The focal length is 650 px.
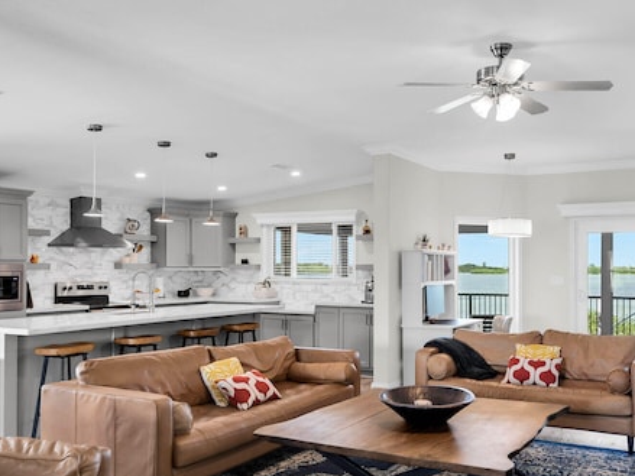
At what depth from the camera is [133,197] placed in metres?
9.37

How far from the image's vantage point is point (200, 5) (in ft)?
11.0

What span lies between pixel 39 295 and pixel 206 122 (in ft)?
12.4

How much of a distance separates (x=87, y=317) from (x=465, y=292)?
5037 millimetres

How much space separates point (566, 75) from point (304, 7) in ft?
6.56

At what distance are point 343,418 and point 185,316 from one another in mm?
2680

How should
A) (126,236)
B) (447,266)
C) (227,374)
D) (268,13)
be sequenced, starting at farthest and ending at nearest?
1. (126,236)
2. (447,266)
3. (227,374)
4. (268,13)

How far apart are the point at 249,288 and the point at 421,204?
345cm

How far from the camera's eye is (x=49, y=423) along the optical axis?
3967 millimetres

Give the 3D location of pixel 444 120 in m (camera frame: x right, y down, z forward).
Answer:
(1.14, -1.05, 5.77)

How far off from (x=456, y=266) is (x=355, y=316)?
1.42m

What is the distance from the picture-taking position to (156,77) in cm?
465

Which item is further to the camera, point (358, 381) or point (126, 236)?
point (126, 236)

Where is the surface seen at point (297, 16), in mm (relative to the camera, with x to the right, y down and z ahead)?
(-103, -1168, 3469)

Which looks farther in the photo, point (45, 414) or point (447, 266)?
point (447, 266)

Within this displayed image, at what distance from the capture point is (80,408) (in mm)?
3826

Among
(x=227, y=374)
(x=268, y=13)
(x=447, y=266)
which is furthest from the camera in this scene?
(x=447, y=266)

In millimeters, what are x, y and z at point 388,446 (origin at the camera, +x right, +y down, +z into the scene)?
(353, 1036, 3188)

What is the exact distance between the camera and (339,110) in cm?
544

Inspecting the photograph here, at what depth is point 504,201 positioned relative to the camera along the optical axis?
8.21m

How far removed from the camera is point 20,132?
6.01 meters

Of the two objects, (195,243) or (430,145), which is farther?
(195,243)

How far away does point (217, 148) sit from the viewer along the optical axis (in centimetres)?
697
